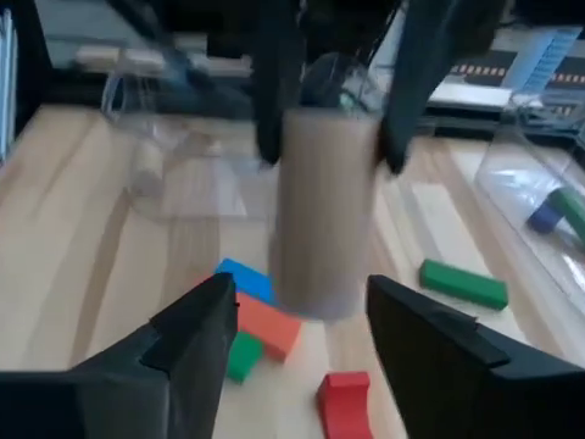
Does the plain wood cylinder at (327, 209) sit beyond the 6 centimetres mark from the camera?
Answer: Yes.
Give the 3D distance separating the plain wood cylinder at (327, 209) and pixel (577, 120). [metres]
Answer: The vector from the plain wood cylinder at (327, 209) to pixel (577, 120) has a length of 0.624 metres.
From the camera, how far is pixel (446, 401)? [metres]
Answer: Pixel (446, 401) is at a depth of 0.068 metres.
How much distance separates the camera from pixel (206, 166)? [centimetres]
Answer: Seen from the camera, pixel (206, 166) lies at a depth of 43.9 centimetres.
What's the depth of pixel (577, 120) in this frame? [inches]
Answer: The camera is separated from pixel (577, 120) by 22.8 inches.
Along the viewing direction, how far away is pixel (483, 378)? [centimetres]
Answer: In this image, the depth of pixel (483, 378) is roughly 5.8 centimetres.
